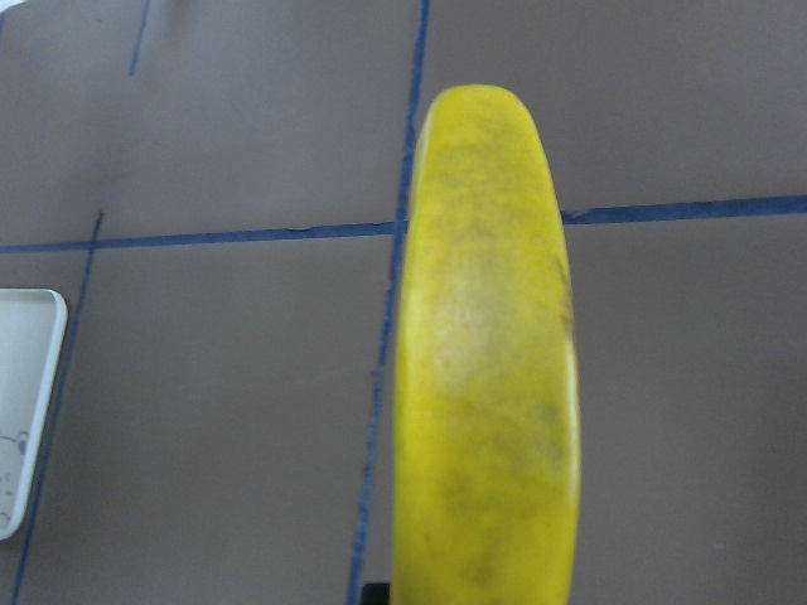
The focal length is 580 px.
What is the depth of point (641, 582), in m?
0.308
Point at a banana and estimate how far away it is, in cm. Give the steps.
Pixel: (486, 366)
Edges: (397, 344), (572, 347)
Span in the image = √((572 - 397)² + (347 - 344)²) = 175 px
Actual span ≈ 3.3 cm
Depth = focal length × actual span / span in the image = 580 × 3.3 / 175 = 10.9 cm
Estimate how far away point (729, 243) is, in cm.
32.3
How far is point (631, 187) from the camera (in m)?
0.359
